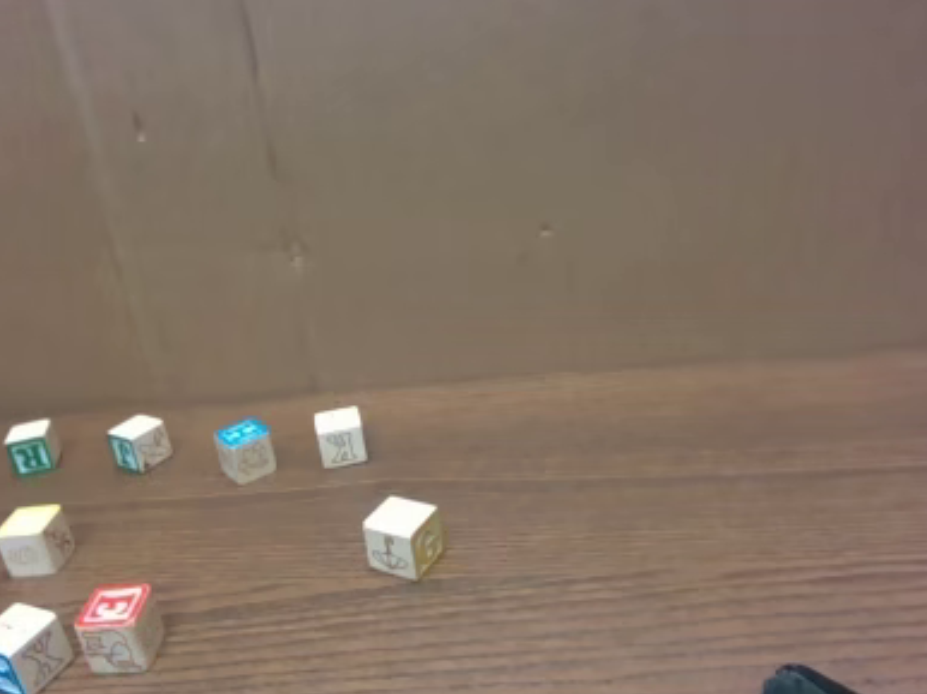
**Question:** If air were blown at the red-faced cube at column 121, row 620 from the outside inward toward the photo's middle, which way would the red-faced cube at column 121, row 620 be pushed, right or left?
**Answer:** right

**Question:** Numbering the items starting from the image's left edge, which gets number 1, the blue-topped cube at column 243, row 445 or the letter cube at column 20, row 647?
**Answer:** the letter cube

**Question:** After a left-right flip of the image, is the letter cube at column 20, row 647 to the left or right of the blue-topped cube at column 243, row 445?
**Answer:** right

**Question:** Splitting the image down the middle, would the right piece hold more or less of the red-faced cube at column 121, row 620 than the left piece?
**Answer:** less

